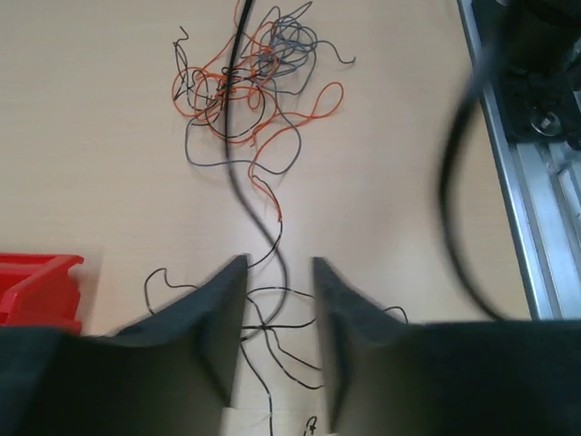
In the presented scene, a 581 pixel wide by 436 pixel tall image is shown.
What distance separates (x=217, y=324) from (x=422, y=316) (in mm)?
237

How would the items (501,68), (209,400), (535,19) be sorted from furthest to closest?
(501,68), (535,19), (209,400)

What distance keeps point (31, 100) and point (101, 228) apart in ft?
0.623

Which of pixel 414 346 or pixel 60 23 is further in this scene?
pixel 60 23

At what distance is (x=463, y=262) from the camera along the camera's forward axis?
0.965ft

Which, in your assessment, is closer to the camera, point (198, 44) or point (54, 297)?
point (54, 297)

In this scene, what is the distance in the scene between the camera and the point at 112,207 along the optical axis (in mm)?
331

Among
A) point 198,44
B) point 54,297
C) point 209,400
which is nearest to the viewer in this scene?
point 209,400

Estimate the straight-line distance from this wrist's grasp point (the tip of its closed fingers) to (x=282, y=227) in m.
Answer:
0.166

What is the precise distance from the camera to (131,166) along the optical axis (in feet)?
1.140

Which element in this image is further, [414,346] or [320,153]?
[320,153]

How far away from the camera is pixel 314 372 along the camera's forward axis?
0.269 meters

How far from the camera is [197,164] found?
0.342 meters

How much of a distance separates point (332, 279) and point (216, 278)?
3.7 cm

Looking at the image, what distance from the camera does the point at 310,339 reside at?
0.912ft

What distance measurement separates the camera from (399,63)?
0.379 m

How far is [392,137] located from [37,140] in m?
0.363

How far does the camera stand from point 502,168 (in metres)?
0.325

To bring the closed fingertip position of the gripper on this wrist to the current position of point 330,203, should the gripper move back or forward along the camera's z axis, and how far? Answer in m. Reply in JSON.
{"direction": "forward", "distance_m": 0.172}

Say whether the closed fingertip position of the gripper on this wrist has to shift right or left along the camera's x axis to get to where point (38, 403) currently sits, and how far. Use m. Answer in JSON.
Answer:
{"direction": "left", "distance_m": 0.016}

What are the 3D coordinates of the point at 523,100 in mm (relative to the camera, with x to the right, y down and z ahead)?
(224, -119, 341)

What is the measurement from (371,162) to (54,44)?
1.309 ft

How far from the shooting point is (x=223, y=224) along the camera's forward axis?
0.319 meters

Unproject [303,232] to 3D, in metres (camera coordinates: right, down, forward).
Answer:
(0.009, 0.008, 0.313)

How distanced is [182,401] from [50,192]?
35.9cm

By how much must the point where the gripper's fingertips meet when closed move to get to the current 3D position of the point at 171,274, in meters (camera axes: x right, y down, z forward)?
(-0.099, 0.028, 0.154)

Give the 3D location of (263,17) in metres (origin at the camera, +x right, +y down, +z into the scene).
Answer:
(-0.035, -0.242, 0.415)
